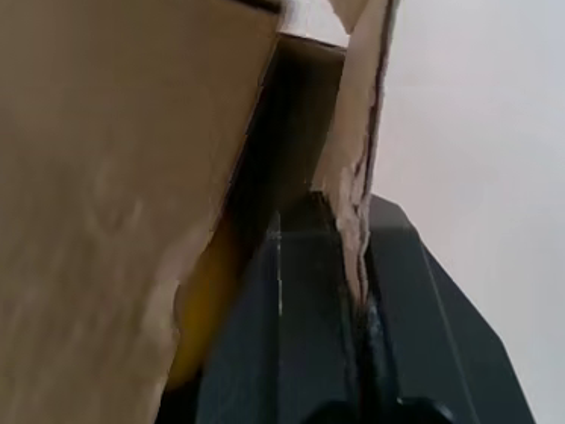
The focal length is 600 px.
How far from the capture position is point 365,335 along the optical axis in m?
0.065

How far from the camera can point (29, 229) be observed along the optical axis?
9.9 centimetres

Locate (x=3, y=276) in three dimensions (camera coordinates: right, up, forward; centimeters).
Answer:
(-4.6, -1.0, 10.1)

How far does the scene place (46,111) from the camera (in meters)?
0.098

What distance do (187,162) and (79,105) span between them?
2.1 cm

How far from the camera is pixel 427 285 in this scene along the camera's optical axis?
0.066 metres

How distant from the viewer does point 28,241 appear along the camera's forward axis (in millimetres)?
100

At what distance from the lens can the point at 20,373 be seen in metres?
0.101

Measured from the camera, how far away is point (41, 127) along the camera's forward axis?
98 millimetres

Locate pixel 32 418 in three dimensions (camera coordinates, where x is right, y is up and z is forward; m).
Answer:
(-0.040, -0.033, 0.100)

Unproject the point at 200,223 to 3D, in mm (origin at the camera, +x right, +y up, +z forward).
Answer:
(-13, -2, 95)

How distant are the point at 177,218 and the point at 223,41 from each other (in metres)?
0.029

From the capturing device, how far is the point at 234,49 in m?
0.091

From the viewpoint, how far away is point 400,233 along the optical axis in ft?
0.231
